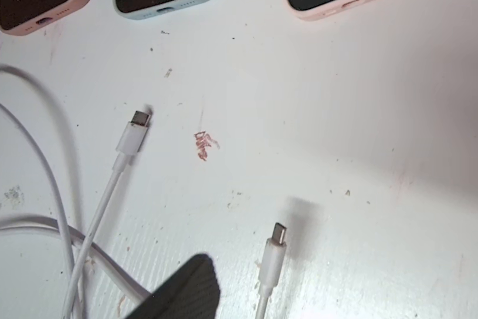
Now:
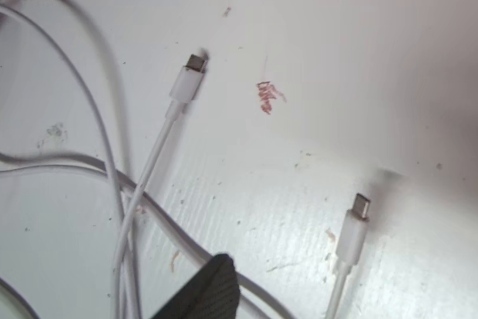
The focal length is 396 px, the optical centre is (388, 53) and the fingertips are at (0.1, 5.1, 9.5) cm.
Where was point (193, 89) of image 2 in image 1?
[138, 142]
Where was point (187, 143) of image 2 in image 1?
[133, 193]
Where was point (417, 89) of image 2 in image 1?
[327, 127]
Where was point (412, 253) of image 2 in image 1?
[328, 273]
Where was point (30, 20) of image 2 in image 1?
out of view
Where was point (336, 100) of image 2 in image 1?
[262, 143]
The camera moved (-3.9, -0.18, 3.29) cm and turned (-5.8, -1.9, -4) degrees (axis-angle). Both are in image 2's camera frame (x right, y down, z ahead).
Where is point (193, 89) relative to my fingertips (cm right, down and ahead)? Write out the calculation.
Match in image 1: (138, 142)
Lens distortion: small
Without the rotation = (138, 142) rotated by (5.8, 1.9, 4) degrees = (156, 83)
Disparity in x = 156 - 193 = -37 px
Pixels from centre = 156 - 388 = -232 px
Depth = (focal length · move right - pixels from centre · move ahead) / disparity = (396 · (-3.9) - (-232) · 3.29) / (-37) = (-1544.4 - (-763.28)) / (-37) = -781.12 / (-37) = 21.1 cm
Right of the camera = (x - centre x) · depth / focal length = (193 - 388) · 21.1 / 396 = -10.4 cm
Down from the camera = (y - centre y) · depth / focal length = (89 - 53) · 21.1 / 396 = 1.9 cm
Offset = (right, down, depth) - fingertips = (-10.4, 1.9, 21.1) - (0.1, 5.1, 9.5) = (-10.5, -3.2, 11.6) cm
Would closing now pinch that exact spot? no
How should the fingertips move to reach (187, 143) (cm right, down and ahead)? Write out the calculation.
Match in image 1: (133, 193)
Lens distortion: small
Without the rotation = (133, 193) rotated by (5.8, 1.9, 4) degrees = (150, 130)
Disparity in x = 150 - 187 = -37 px
Pixels from centre = 150 - 388 = -238 px
Depth = (focal length · move right - pixels from centre · move ahead) / disparity = (396 · (-3.9) - (-238) · 3.29) / (-37) = (-1544.4 - (-783.02)) / (-37) = -761.38 / (-37) = 20.6 cm
Right of the camera ≈ -10.5 cm
Down from the camera ≈ 4.3 cm
Offset = (right, down, depth) - fingertips = (-10.5, 4.3, 20.6) - (0.1, 5.1, 9.5) = (-10.6, -0.8, 11.1) cm
Would closing now pinch that exact spot? no
